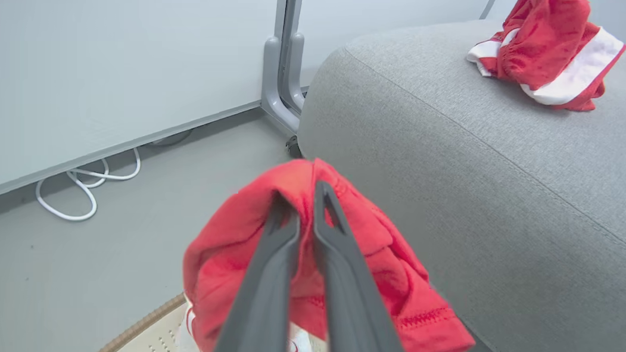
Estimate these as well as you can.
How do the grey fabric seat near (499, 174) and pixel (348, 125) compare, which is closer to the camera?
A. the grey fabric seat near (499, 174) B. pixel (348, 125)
A

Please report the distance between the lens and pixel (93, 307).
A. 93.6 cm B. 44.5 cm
B

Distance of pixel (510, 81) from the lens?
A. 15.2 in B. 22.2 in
A

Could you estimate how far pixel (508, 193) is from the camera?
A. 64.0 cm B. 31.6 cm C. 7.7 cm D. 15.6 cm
B

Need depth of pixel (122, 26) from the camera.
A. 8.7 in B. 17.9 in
B

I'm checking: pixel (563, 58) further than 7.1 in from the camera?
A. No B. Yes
B

